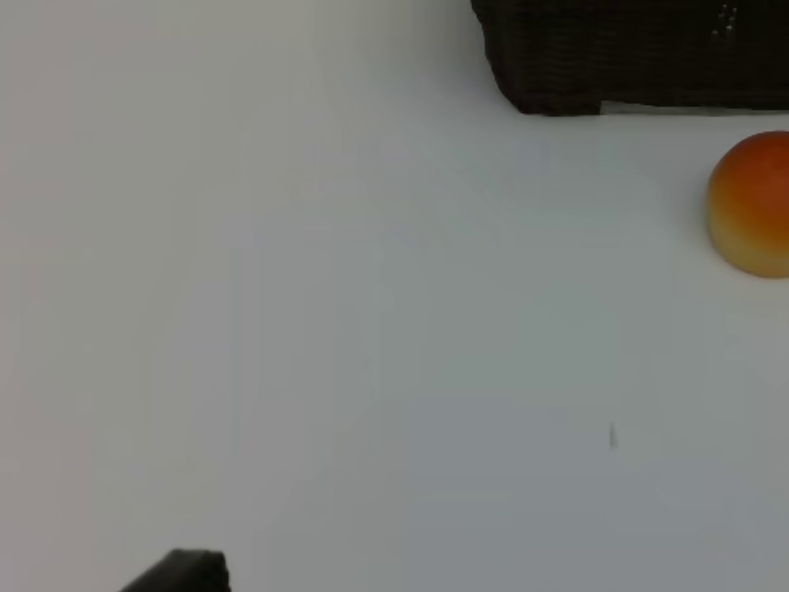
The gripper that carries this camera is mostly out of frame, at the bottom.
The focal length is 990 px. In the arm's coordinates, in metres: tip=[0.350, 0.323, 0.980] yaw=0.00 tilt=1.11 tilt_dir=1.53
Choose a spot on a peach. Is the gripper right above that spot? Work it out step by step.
Peach: pixel (779, 203)
Spot straight below the gripper: below the picture
Error right in the picture ~ 0.126 m
Error up in the picture ~ 0.272 m
Picture right, in the arm's axes = (cos(yaw), sin(yaw)) = (cos(0.00), sin(0.00)) = (1.000, 0.000)
Picture up, in the arm's axes = (-sin(yaw), cos(yaw)) = (0.000, 1.000)
Move = error right * picture right + error up * picture up = 0.126 * (1.000, 0.000) + 0.272 * (0.000, 1.000) = (0.126, 0.272) m
Goal = tip + move = (0.350, 0.323) + (0.126, 0.272) = (0.476, 0.595) m
Length of the move = sqrt(0.126**2 + 0.272**2) = 0.300 m
Lined up (within 0.02 m)? 0.300 >= 0.02, so no
